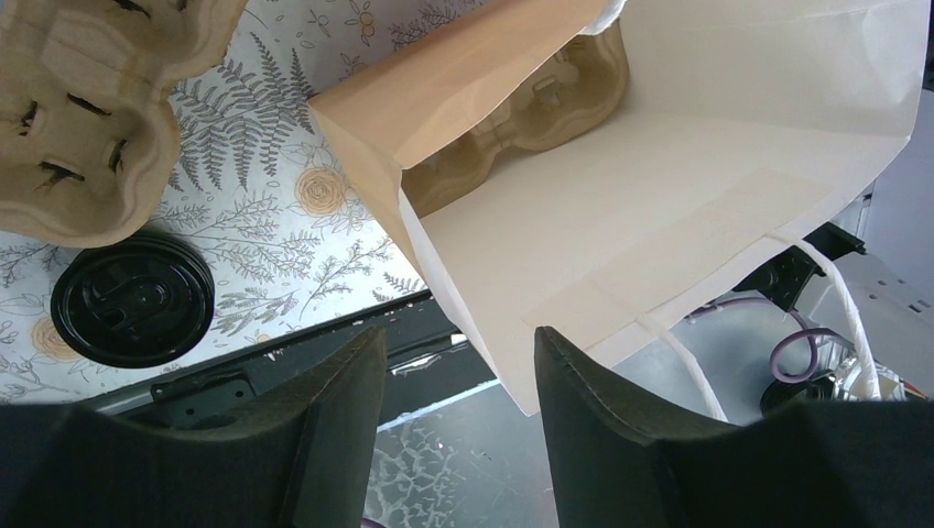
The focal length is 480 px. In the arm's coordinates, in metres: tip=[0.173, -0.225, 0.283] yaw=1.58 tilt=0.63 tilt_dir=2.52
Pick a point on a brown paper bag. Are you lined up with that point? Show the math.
Brown paper bag: at (614, 226)
Spot straight below the gripper: (435, 297)
Gap right in the image: about 0.118 m
Gap up in the image: about 0.001 m
Image right, in the arm's axes = (cos(yaw), sin(yaw)) = (cos(1.58), sin(1.58)) = (-0.009, 1.000)
Image up, in the arm's axes = (-sin(yaw), cos(yaw)) = (-1.000, -0.009)
Move = gap right * image right + gap up * image up = 0.118 * (-0.009, 1.000) + 0.001 * (-1.000, -0.009) = (-0.002, 0.118) m
Goal = tip + move = (0.173, -0.225) + (-0.002, 0.118) = (0.171, -0.107) m
Length of the move = sqrt((-0.002)^2 + 0.118^2) = 0.118 m
Lined up (within 0.02 m)? 0.118 >= 0.02, so no
